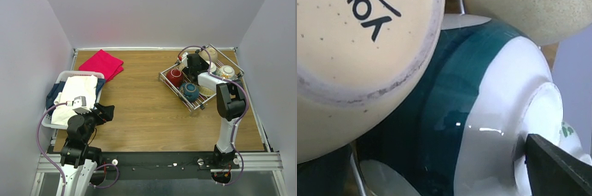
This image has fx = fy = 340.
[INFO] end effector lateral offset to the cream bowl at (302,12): Left by 0.8 inches.
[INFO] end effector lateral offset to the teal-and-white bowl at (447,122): Right by 0.2 inches.
